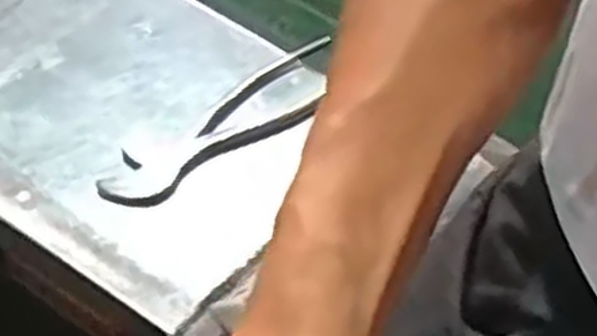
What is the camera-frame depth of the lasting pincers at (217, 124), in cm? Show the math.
Opposite edges: (96, 191), (331, 44)
Physical size across the line of sight ≈ 19.1 cm
Size in pixels = √((331 − 96)² + (191 − 44)²) = 277 px
Focal length ≈ 980 px
Distance from the camera = focal length × physical size / size in pixels = 980 × 19.1 / 277 = 67.6 cm
